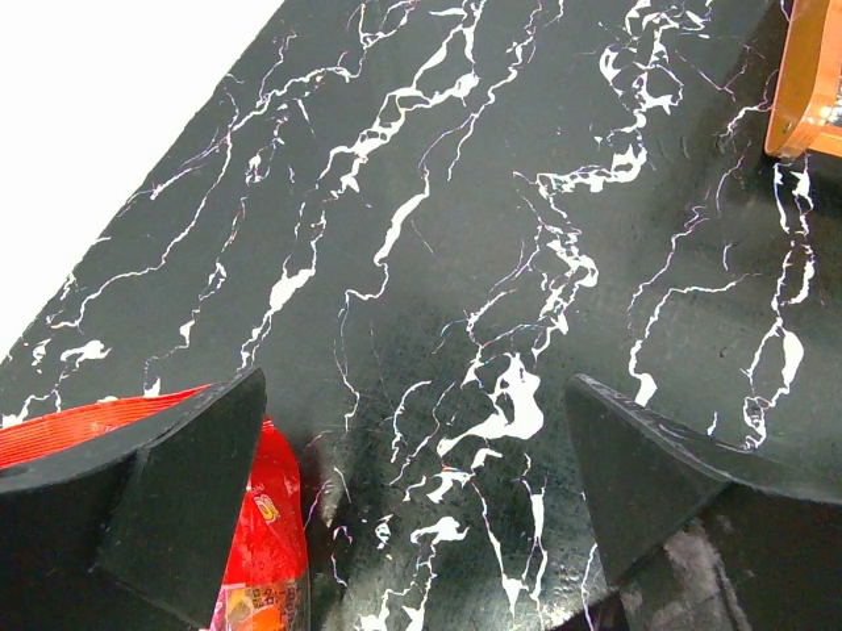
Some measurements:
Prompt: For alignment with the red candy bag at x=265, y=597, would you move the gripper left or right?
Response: Left.

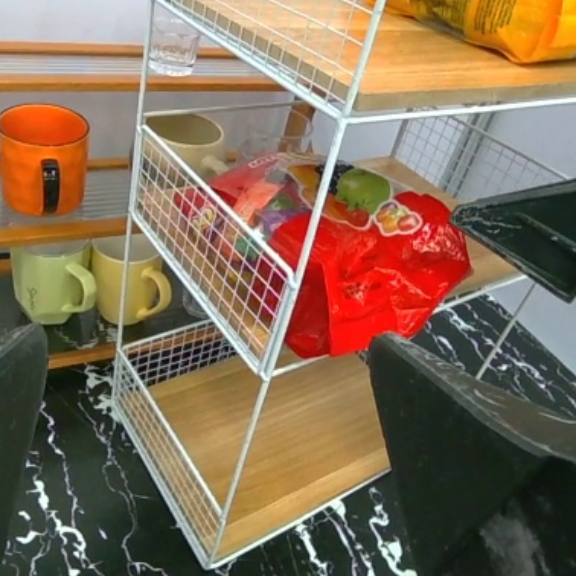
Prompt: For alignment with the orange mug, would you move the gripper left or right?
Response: Left.

